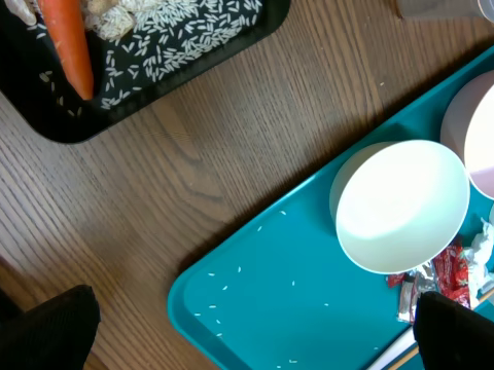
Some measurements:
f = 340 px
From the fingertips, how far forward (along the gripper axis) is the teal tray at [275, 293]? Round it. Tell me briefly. 7 inches.
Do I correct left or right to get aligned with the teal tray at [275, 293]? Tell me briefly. Should be right.
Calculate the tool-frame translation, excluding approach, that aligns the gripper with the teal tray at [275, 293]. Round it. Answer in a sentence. You'd move 1 inch right and 7 inches down.
